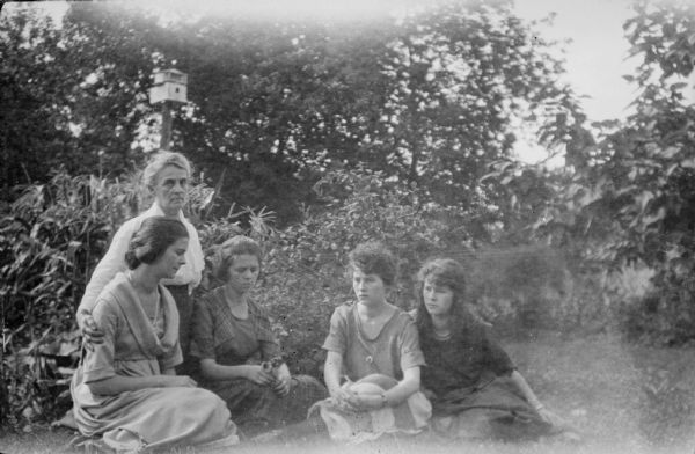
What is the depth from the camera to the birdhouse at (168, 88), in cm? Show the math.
Opposite edges: (148, 91), (187, 90)
Physical size across the line of sight ≈ 23.3 cm
Size in the image = √((187 - 148)² + (91 - 90)²) = 39 px
Focal length ≈ 700 px
Distance from the camera = focal length × physical size / size in the image = 700 × 23.3 / 39 = 418.2 cm
